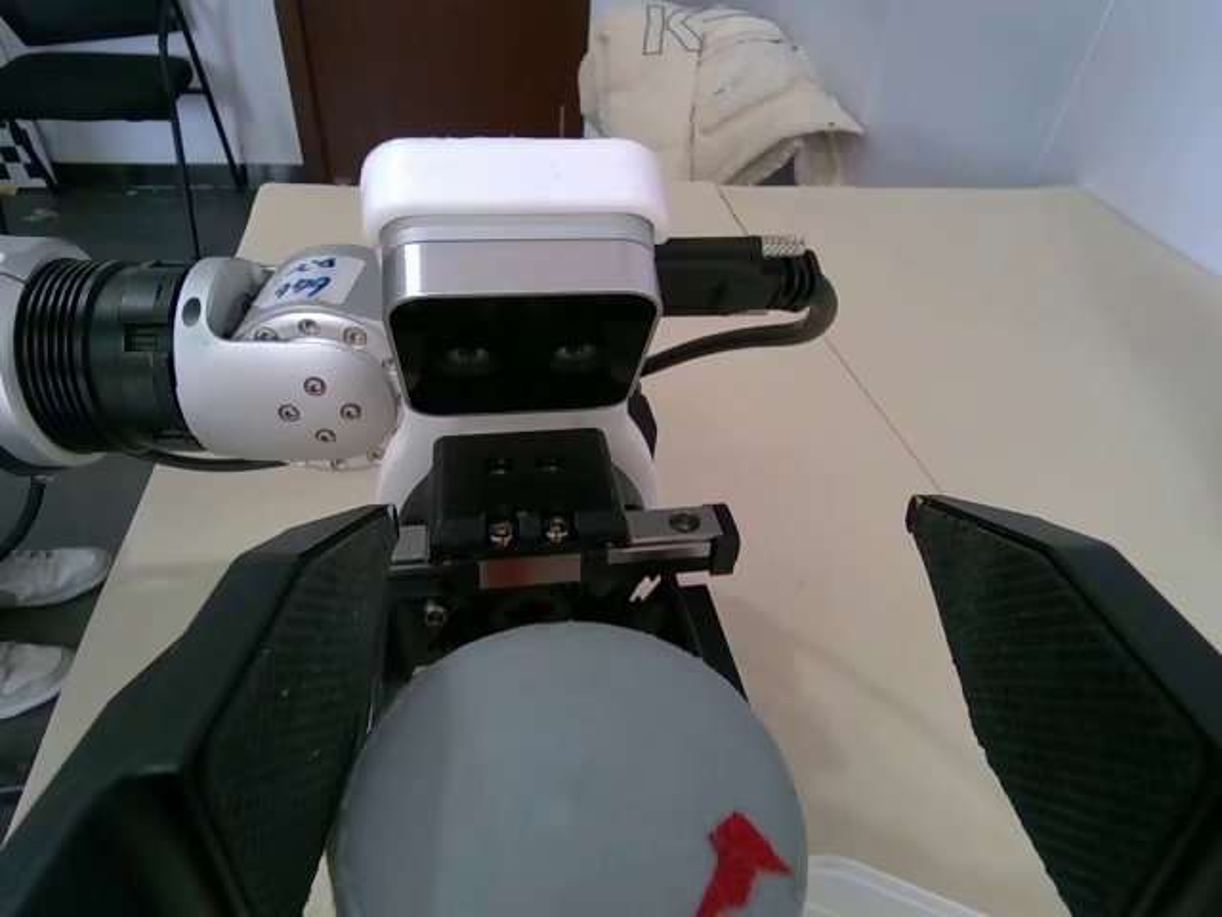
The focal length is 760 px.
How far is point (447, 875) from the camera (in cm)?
7.1
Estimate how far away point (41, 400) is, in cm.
20.0
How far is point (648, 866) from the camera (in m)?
0.07
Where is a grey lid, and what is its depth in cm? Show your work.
Pixel: (558, 772)
Opposite edges: (354, 770), (785, 770)
Span in the image = 785 - 354 = 431 px
Actual span ~ 4.7 cm
Depth = focal length * actual span / span in the image = 760 * 4.7 / 431 = 8.3 cm
